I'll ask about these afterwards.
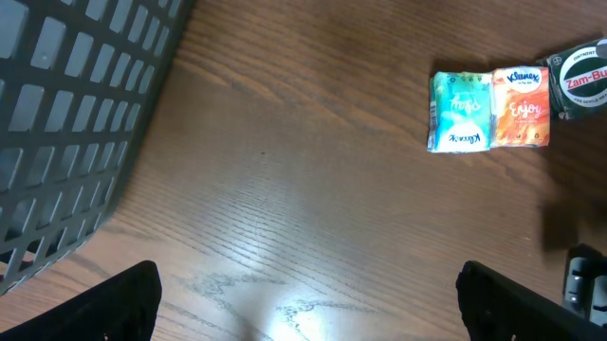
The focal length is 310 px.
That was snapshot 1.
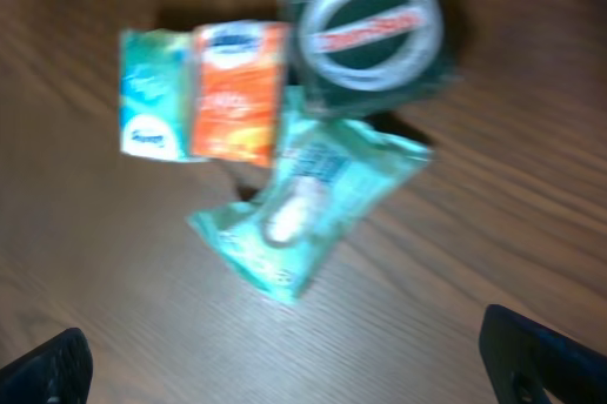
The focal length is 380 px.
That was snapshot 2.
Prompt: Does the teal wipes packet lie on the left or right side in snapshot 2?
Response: left

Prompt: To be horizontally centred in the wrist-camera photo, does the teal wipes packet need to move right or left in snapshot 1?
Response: left

